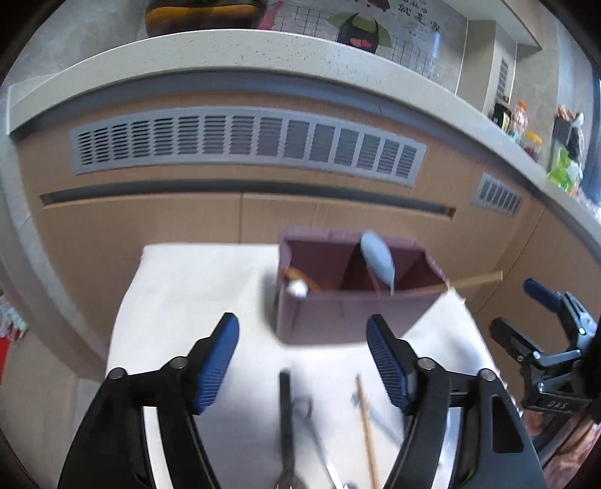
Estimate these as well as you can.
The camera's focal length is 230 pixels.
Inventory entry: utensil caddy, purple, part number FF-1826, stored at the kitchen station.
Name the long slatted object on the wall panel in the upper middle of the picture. It is a grey ventilation grille.
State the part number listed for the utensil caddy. The part number listed is FF-1826.
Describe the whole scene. A black gripper with blue finger pads faces a white table holding a purple container and several utensils. Behind the table is a tan panelled counter with grey vents and a pale, curved-looking top. Another black mechanical device with blue parts is visible on the right.
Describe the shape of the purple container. It is a roughly rectangular, open-topped box.
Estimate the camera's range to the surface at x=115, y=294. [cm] 40.0
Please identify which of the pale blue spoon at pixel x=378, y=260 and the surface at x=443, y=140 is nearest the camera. pale blue spoon at pixel x=378, y=260
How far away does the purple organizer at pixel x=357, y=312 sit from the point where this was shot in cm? 21.3
